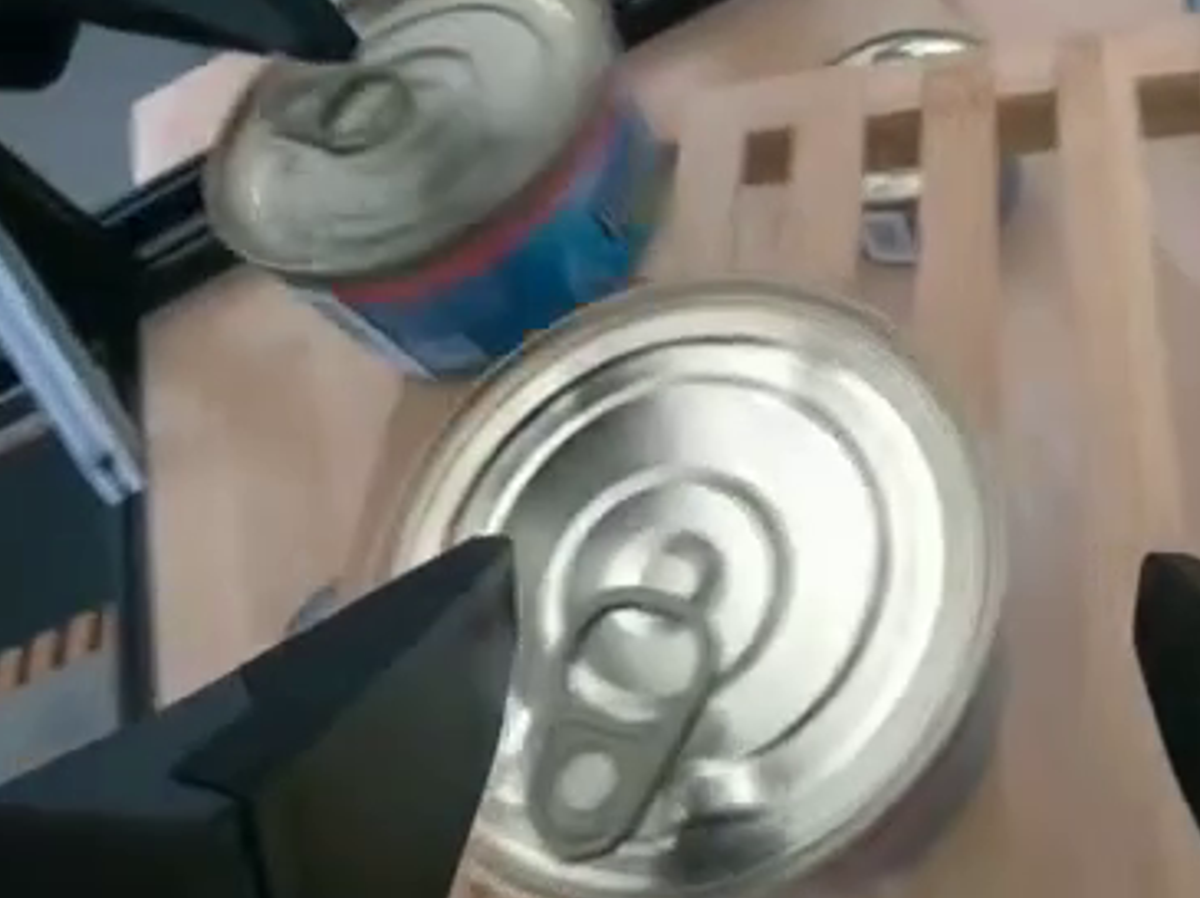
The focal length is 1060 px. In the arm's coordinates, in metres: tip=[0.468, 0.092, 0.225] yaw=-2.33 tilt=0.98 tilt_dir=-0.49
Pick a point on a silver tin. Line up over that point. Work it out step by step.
Silver tin: at (718, 593)
Going straight down, the gripper lands at: (894, 642)
Offset right in the image ≈ -0.022 m
Offset up in the image ≈ 0.008 m
Image right, in the arm's axes = (cos(yaw), sin(yaw)) = (cos(-2.33), sin(-2.33)) = (-0.688, -0.725)
Image up, in the arm's axes = (-sin(yaw), cos(yaw)) = (0.725, -0.688)
Move = offset right * image right + offset up * image up = -0.022 * (-0.688, -0.725) + 0.008 * (0.725, -0.688) = (0.021, 0.010) m
Target = tip + move = (0.468, 0.092) + (0.021, 0.010) = (0.489, 0.102) m
Length of the move = sqrt(0.021^2 + 0.010^2) = 0.023 m
Already lined up (within 0.02 m)? 0.023 >= 0.02, so no
